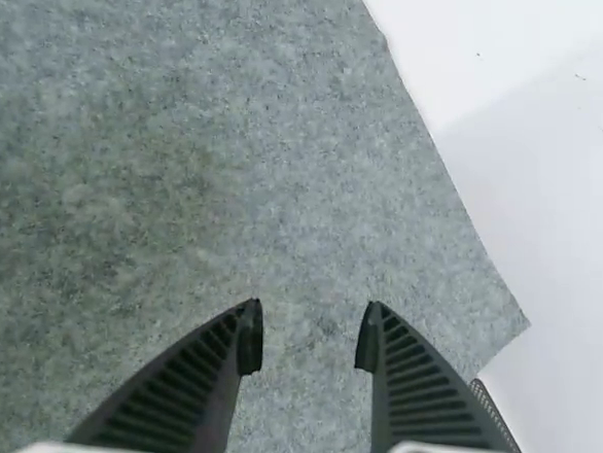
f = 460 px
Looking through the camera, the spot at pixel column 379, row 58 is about 41.8 centimetres away.
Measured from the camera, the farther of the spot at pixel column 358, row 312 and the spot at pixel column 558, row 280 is the spot at pixel column 558, row 280.
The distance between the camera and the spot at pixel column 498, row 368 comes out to 45.8 centimetres.
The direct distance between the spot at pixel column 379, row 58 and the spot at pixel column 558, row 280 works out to 25.0 centimetres.
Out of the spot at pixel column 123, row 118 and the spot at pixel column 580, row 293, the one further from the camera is the spot at pixel column 580, row 293.
